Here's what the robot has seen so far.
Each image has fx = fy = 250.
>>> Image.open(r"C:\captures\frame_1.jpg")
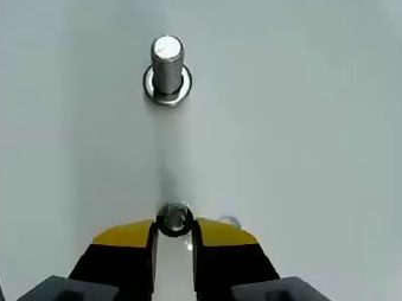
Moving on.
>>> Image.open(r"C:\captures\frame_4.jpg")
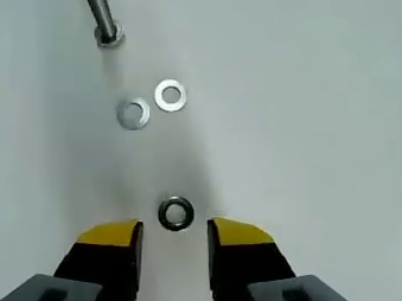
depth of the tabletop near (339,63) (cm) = 15.9
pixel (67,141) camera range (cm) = 12.9
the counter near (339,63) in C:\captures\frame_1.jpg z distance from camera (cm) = 22.8
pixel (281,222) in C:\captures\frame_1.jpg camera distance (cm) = 19.8
